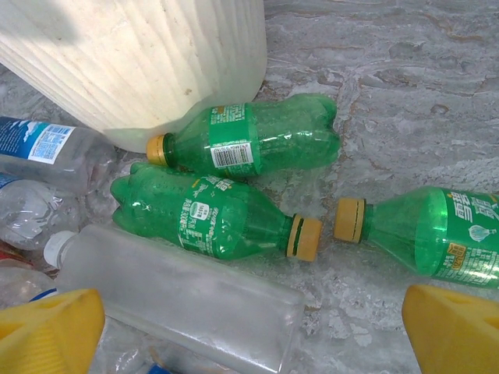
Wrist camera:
Query: Which sideways direction, left or right, would bring the gripper nearer to the white cap near (59, 238) as the camera sees it?
(A) left
(B) right
Result: A
Query: Reading the scene right to left like a line of text, which comes first, the white cap near (59, 238) or the green bottle near (248, 139)?
(A) the white cap
(B) the green bottle
Result: B
Query: If this image loads line by line from the top down, which of the white cap near (59, 238) or the frosted bottle near (236, 319) appears on screen first?
(A) the white cap
(B) the frosted bottle
Result: A
